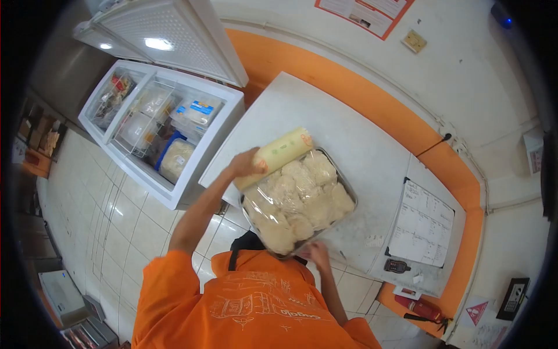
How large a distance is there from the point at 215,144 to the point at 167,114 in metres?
0.520

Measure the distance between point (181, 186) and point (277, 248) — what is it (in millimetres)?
490

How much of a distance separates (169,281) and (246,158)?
428mm

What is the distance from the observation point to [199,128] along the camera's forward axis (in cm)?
90.0

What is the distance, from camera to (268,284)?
32.6 centimetres

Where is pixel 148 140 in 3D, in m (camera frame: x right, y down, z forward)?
(-0.854, -0.221, 0.879)

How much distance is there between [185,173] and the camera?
0.715m

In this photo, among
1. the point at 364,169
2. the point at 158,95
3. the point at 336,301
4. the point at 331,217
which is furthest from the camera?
the point at 158,95

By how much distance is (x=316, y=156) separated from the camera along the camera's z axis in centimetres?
64.4

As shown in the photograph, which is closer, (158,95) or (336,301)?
(336,301)

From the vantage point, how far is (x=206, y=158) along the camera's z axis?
29.89 inches

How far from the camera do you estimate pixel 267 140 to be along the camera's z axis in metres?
0.729

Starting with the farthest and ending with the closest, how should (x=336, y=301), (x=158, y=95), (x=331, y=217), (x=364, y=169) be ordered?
(x=158, y=95), (x=364, y=169), (x=331, y=217), (x=336, y=301)

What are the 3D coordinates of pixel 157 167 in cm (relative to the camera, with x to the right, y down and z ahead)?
(-87.7, -5.9, 102.1)

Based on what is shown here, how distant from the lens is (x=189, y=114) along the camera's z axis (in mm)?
788

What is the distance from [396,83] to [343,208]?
2.006ft

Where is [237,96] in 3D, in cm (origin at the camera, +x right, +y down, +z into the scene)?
(-22.5, -39.5, 80.4)

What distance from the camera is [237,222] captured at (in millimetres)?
1429

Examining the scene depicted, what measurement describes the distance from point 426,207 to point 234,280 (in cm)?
99.9

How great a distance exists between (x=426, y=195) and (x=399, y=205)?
0.255 m

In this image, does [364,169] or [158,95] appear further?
[158,95]

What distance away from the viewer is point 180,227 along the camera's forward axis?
348mm

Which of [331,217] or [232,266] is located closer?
[232,266]
